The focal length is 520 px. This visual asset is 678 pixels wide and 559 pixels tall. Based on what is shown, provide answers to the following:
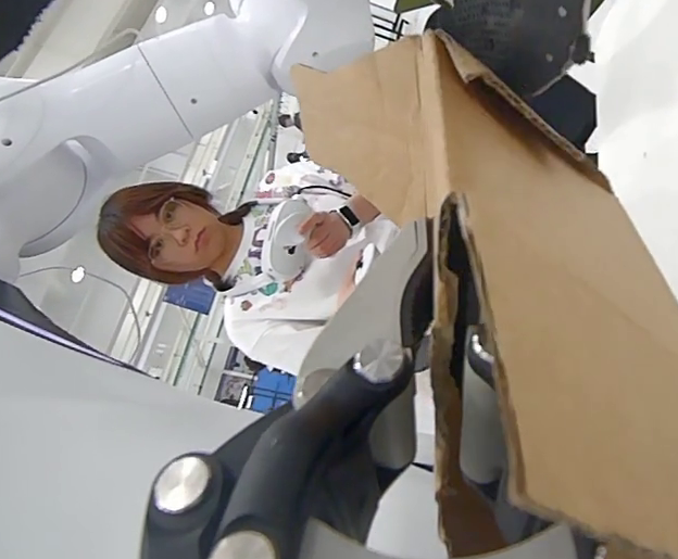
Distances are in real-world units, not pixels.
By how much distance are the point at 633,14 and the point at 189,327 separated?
509.1cm

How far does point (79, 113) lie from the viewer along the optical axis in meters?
0.42

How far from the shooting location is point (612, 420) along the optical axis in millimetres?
62

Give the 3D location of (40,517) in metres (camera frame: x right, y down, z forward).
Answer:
(-0.176, 0.141, 0.362)

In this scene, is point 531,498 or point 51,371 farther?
point 51,371

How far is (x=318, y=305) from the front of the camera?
1.00 metres

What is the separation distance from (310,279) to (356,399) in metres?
0.93

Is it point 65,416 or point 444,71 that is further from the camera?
point 65,416

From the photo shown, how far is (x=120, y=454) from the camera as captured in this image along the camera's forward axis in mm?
402

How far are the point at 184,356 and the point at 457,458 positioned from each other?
5.22m

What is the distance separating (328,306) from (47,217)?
58.2 centimetres

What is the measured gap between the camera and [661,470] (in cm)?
6.0

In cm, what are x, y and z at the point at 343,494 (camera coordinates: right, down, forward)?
(0.1, 3.0, 7.7)

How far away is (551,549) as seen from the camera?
5.9 cm

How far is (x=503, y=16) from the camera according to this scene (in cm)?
10.1

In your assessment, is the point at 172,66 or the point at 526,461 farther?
the point at 172,66

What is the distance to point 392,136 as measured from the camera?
15.0 cm
